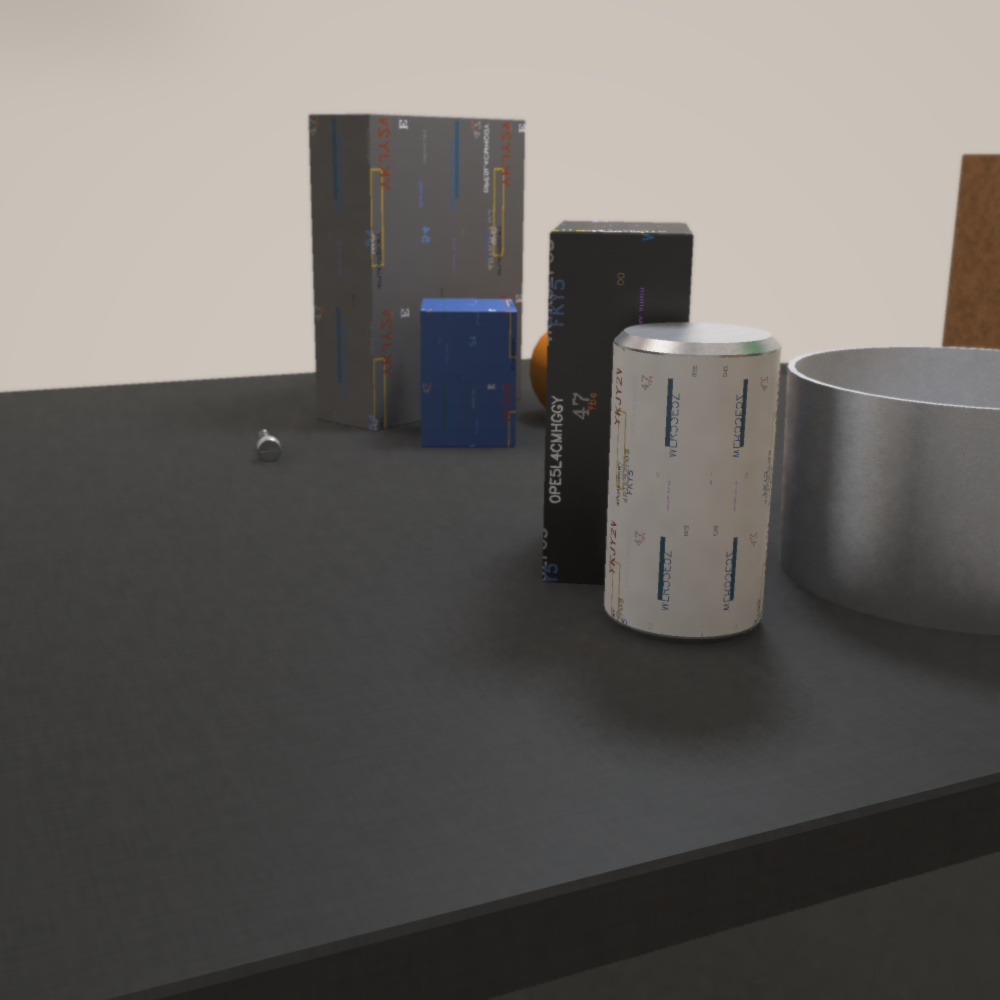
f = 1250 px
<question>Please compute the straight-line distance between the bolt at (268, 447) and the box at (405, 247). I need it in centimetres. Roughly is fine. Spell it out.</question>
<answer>eighteen centimetres</answer>
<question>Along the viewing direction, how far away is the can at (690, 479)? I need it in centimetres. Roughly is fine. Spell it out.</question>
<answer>forty-eight centimetres</answer>
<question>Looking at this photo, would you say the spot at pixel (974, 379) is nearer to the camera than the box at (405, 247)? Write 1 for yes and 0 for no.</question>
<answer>1</answer>
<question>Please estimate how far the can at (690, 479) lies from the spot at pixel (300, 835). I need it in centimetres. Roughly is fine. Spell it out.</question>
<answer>twenty-one centimetres</answer>
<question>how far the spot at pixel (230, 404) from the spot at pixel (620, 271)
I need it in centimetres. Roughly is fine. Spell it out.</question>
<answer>fifty centimetres</answer>
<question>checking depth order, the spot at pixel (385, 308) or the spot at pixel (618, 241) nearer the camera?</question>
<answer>the spot at pixel (618, 241)</answer>
